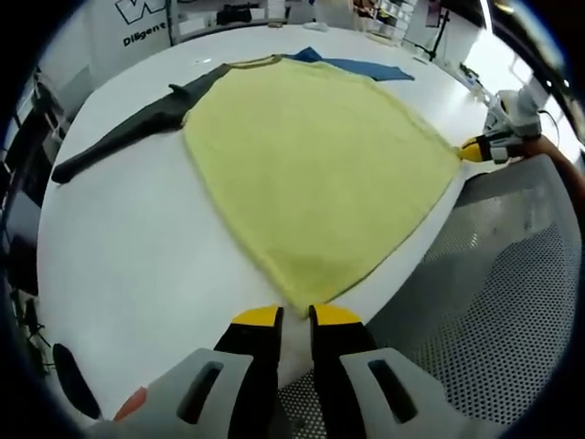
Give me the depth of the pale yellow knit garment at (315, 165).
[1] 388 mm
[2] 180 mm
[3] 838 mm
[4] 83 mm
2
Is the distance from the camera to pixel (246, 289) greater than the distance to pixel (439, 235)?
[1] No
[2] Yes
1
What's the depth to pixel (232, 168)?
[1] 95 mm
[2] 168 mm
2
Compare the depth of pixel (281, 315) and pixel (277, 122). Which is farther?
[1] pixel (281, 315)
[2] pixel (277, 122)
2
Figure out whether pixel (324, 233) or pixel (279, 111) is nearer the camera.
[1] pixel (279, 111)
[2] pixel (324, 233)
2
